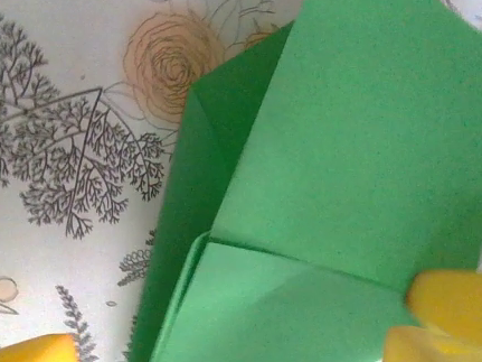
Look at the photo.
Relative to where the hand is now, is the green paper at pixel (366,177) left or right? Going by the photo, right.
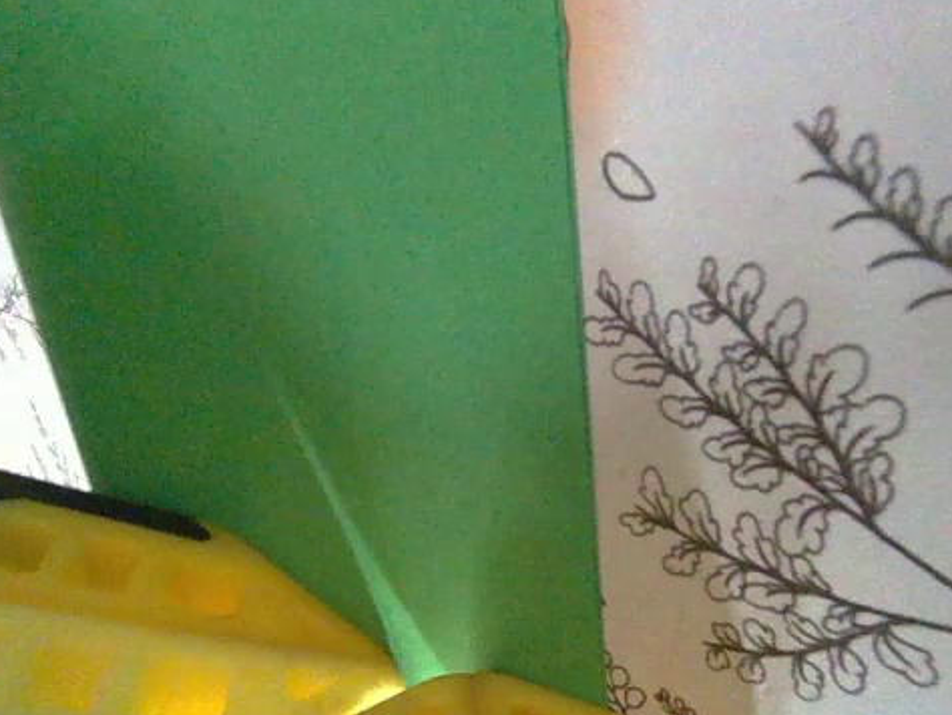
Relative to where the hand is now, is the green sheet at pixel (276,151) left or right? Going by the photo, left.
